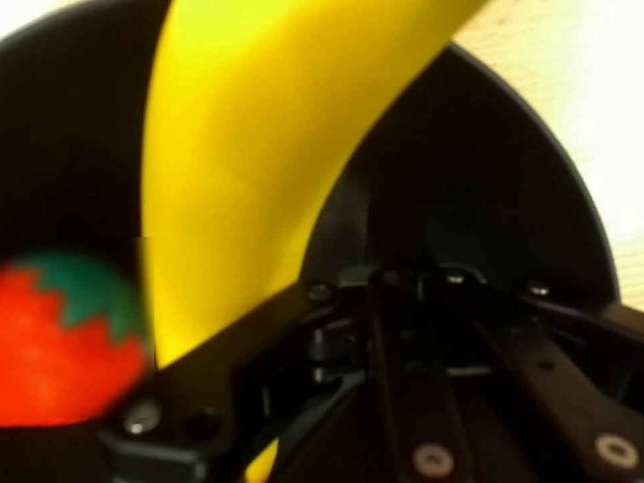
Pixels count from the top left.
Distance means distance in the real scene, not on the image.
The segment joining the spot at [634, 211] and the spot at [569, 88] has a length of 0.05 metres.
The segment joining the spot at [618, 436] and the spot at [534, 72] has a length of 0.13 metres.
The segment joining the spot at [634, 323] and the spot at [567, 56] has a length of 0.10 metres.
